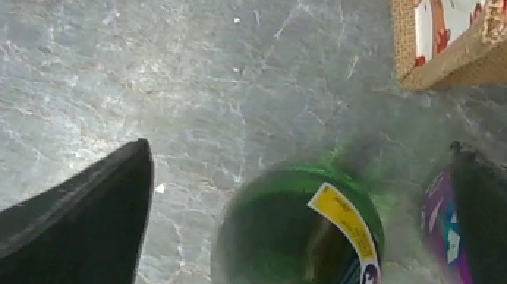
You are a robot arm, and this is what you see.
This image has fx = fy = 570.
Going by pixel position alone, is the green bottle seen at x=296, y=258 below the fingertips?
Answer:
Yes.
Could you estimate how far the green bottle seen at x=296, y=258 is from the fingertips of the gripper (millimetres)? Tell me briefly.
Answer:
Approximately 36 mm.
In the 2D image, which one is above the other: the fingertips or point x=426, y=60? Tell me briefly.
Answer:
Point x=426, y=60 appears above the fingertips in the 2D image.
